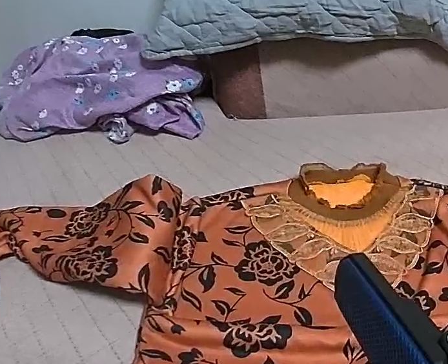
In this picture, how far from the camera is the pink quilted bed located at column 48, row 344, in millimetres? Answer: About 379 millimetres.
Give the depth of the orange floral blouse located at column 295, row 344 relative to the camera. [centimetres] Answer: About 35.2 centimetres.
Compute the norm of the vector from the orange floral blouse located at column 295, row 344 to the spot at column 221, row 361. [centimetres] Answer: About 7.2 centimetres.
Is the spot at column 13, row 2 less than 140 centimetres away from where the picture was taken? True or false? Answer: True.
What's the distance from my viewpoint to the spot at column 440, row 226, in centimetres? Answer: About 45.2 centimetres.
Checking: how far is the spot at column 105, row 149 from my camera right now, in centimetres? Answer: About 68.9 centimetres.
